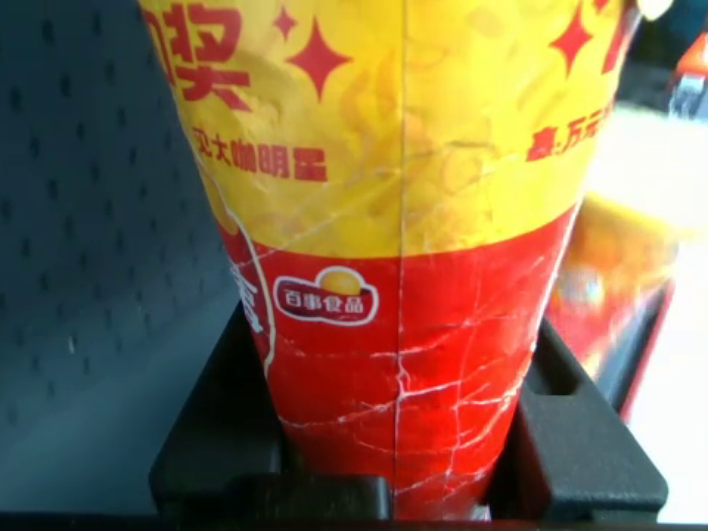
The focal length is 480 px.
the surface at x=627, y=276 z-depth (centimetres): 15.4
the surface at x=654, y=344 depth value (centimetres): 37.8
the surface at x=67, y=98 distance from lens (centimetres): 24.2
